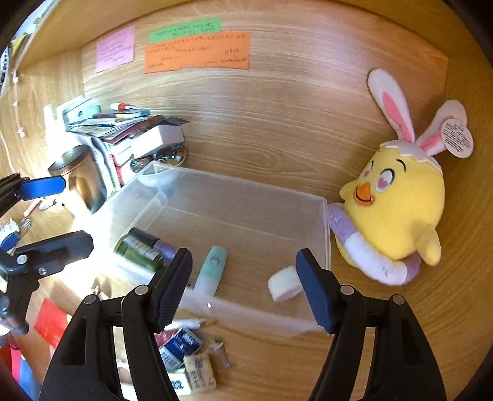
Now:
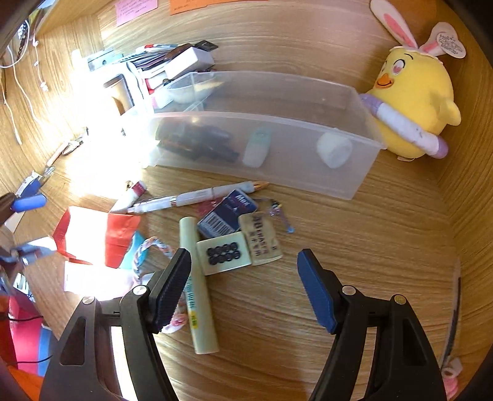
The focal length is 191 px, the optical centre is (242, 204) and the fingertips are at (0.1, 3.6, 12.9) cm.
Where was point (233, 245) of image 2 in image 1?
[178, 382]
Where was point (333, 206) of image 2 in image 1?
[274, 343]
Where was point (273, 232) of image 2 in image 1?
[211, 372]
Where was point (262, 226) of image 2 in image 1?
[202, 367]
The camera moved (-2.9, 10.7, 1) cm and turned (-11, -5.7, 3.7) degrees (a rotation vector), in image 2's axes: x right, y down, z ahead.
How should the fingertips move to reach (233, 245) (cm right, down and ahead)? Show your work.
Same point in image 1: (178, 382)
Lens distortion: too large to triangulate
Estimated depth ~ 12.9 cm
Right of the camera = (x - centre x) * depth / focal length = (233 - 242) * 12.9 / 191 = -0.6 cm
Down from the camera = (y - centre y) * depth / focal length = (245 - 204) * 12.9 / 191 = 2.8 cm
Offset = (right, down, depth) - fingertips = (-0.6, 2.8, 12.9) - (0.1, 3.6, 12.9) = (-0.7, -0.8, 0.0) cm
Is that point where the fingertips would close? yes
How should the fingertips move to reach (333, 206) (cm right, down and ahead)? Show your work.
Same point in image 1: (274, 343)
Lens distortion: too large to triangulate
Estimated depth ~ 16.7 cm
Right of the camera ~ 8.6 cm
Down from the camera ~ 0.2 cm
Offset = (right, down, depth) - fingertips = (8.6, 0.2, 16.7) - (0.1, 3.6, 12.9) = (8.5, -3.4, 3.8) cm
Is that point where the fingertips would close? no
